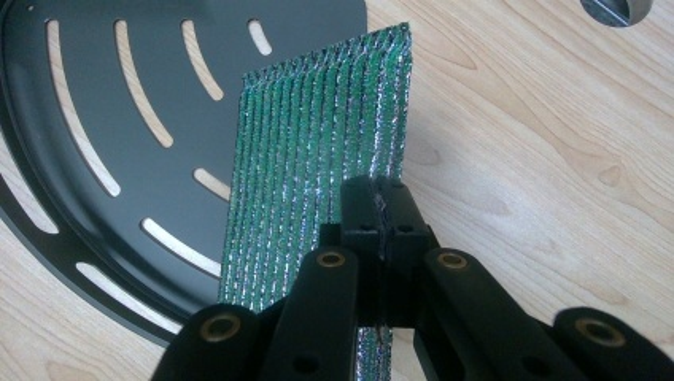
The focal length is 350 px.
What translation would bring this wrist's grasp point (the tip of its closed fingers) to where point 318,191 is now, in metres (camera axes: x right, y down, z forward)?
(-0.016, -0.006, 0.021)

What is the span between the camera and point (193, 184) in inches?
7.78

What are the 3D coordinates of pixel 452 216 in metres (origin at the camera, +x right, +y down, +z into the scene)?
(0.068, 0.016, 0.202)

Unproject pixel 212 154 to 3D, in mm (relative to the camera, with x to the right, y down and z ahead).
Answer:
(-72, -21, 201)

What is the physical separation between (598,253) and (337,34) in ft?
0.668

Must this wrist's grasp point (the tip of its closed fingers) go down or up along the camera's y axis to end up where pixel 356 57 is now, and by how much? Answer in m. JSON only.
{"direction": "up", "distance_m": 0.053}

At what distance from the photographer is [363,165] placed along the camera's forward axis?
0.389ft

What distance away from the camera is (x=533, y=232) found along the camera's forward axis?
20.2cm

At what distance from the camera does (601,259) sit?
20.2 centimetres

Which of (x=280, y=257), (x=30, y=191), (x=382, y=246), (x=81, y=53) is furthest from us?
(x=81, y=53)

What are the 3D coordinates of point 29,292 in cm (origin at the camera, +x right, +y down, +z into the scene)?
(-16.8, 5.6, 18.8)

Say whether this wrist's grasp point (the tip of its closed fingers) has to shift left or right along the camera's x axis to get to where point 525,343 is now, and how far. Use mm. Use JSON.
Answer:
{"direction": "right", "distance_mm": 19}

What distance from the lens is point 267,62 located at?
209mm

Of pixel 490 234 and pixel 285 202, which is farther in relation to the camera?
pixel 490 234

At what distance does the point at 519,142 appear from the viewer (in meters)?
0.209

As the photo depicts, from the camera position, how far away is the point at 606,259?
0.662 ft

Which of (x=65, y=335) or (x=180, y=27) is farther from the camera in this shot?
(x=180, y=27)

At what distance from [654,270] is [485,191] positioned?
10.9cm

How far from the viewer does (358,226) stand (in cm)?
8.2

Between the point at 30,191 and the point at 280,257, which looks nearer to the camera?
the point at 280,257

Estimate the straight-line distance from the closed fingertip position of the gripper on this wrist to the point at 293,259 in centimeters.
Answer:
4.3

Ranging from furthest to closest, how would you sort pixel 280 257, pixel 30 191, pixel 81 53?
pixel 81 53, pixel 30 191, pixel 280 257

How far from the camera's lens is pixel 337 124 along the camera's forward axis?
127 millimetres

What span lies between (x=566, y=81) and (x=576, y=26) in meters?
0.039

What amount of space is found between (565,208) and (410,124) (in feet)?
0.343

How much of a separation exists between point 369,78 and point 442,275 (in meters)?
0.073

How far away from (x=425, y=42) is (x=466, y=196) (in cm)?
9.9
